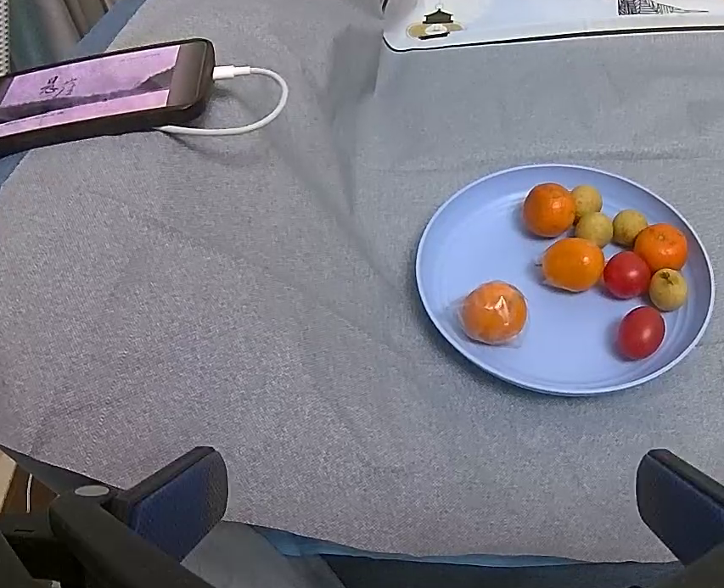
Which is nearer to the camera, would you say: the spot at pixel (285, 369) or the light blue plate at (454, 278)?
=> The spot at pixel (285, 369)
Range to the spot at pixel (416, 429)?
=> 33.2 centimetres
Find how much deeper the spot at pixel (483, 125) is than the spot at pixel (651, 300) in this image.
=> 14.6 centimetres
Range to the spot at pixel (48, 447)?
=> 24.1 centimetres
Depth reading at the spot at pixel (528, 286)?
=> 41.3 centimetres
Report the depth value at the spot at pixel (687, 243).
=> 39.7 centimetres
